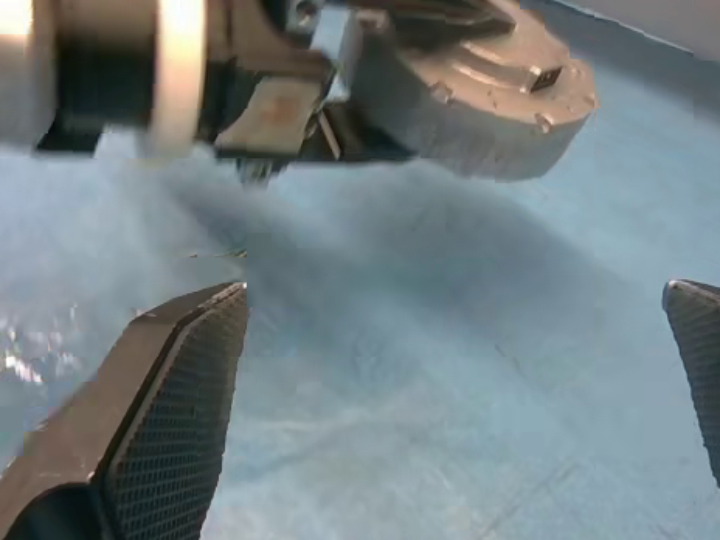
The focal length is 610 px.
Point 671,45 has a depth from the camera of 54.6 cm.
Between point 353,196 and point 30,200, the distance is 13.6 cm.
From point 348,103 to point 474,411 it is 11.5 cm.
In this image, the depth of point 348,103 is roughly 21.6 cm.
